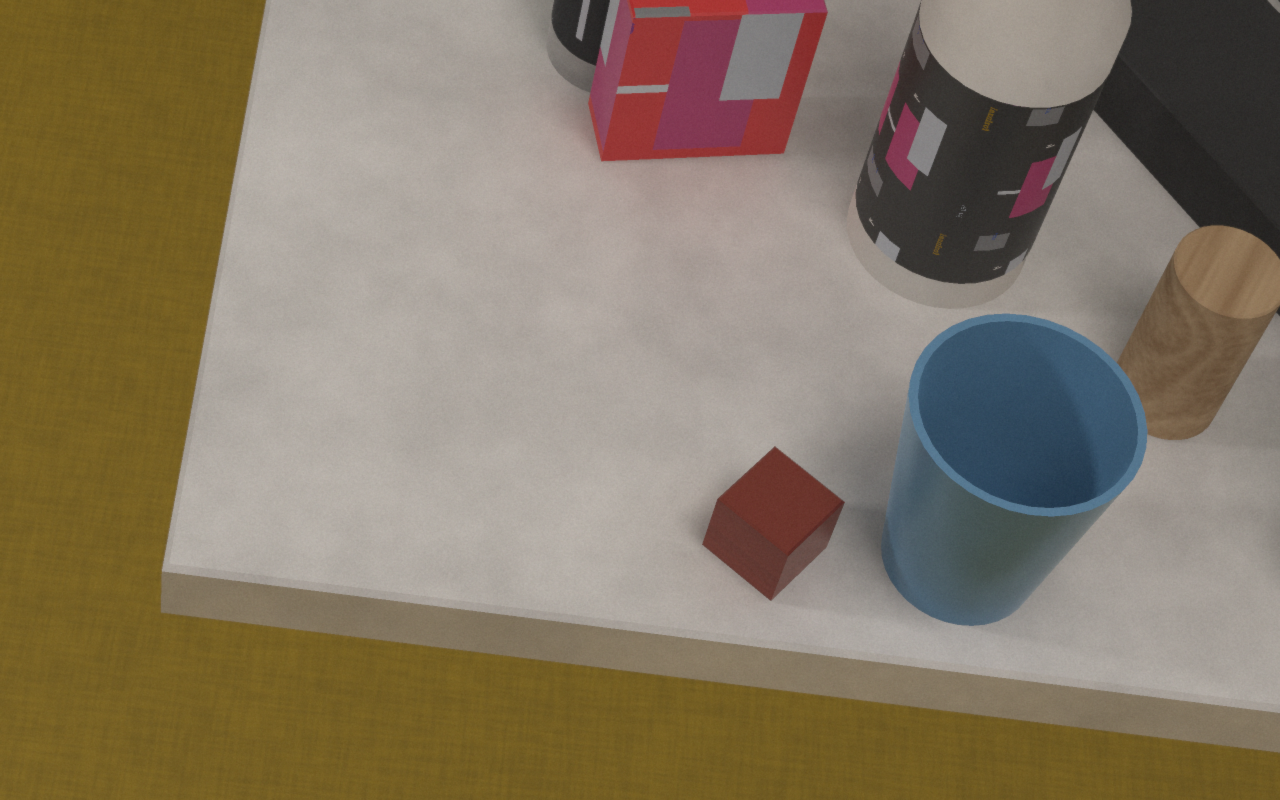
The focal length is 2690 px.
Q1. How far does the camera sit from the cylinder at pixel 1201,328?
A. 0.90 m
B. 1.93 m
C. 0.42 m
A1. A

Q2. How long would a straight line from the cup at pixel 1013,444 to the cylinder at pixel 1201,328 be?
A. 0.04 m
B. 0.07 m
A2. B

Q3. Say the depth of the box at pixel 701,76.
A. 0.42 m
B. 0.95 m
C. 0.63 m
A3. B

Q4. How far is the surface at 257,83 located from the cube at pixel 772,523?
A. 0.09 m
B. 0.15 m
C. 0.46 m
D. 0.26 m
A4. D

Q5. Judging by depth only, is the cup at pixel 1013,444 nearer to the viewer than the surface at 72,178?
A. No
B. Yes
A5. B

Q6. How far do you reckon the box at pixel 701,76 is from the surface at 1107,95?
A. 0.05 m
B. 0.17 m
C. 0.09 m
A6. B

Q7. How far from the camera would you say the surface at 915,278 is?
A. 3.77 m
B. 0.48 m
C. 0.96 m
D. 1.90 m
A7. C

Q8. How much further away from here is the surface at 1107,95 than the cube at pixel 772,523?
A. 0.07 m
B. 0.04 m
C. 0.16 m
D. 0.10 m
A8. C

